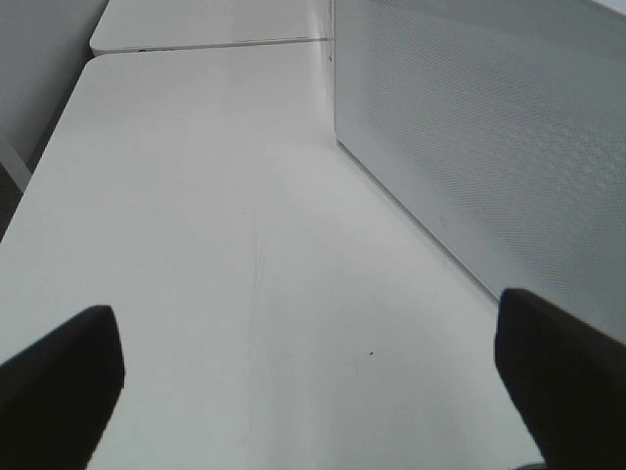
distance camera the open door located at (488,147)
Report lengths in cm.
34.1
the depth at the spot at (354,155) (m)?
0.528
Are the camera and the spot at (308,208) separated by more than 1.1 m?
no
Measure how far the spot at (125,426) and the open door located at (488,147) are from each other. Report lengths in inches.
12.9
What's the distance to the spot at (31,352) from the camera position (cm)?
9.3
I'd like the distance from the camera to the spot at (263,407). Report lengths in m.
0.358
